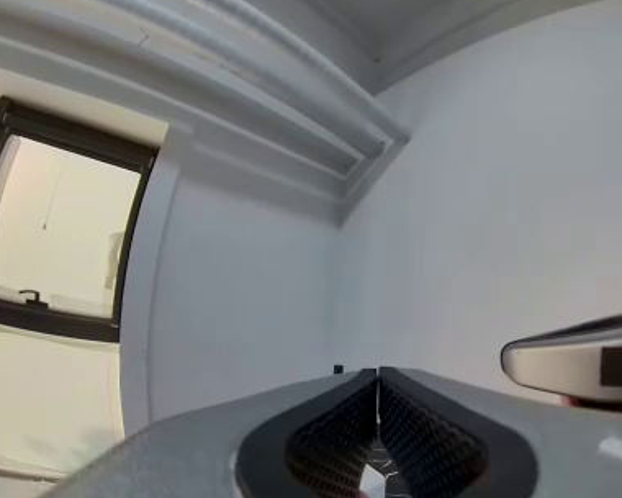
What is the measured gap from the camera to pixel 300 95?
1086 mm

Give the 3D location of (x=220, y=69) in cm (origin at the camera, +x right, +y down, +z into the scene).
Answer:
(-45.1, -78.9, 99.8)

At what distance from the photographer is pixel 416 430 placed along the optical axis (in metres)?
0.070

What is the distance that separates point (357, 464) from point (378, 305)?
1174 millimetres

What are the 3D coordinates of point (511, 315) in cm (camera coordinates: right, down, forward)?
(68.6, 24.4, 66.1)

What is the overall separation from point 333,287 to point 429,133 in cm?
104.6

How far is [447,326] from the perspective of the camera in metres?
0.866

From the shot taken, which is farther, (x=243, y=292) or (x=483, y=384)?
(x=243, y=292)

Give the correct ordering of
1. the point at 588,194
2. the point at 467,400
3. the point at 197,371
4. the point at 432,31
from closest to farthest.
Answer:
the point at 467,400, the point at 588,194, the point at 197,371, the point at 432,31

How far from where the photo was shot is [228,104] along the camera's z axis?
1222 millimetres

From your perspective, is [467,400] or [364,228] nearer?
[467,400]

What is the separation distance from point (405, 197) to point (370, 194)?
0.884 ft

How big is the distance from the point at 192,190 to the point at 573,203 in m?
1.551

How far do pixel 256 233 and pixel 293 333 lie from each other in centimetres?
55.4

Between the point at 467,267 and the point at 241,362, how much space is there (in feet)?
3.612

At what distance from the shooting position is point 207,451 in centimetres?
5.4

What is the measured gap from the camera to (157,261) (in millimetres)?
1026

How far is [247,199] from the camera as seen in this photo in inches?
50.45

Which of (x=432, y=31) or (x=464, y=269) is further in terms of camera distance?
(x=432, y=31)

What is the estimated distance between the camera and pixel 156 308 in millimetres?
996

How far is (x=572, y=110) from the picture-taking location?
532 millimetres

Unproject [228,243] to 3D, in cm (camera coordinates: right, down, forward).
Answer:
(-39.3, -2.7, 120.5)

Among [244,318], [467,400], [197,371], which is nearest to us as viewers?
[467,400]
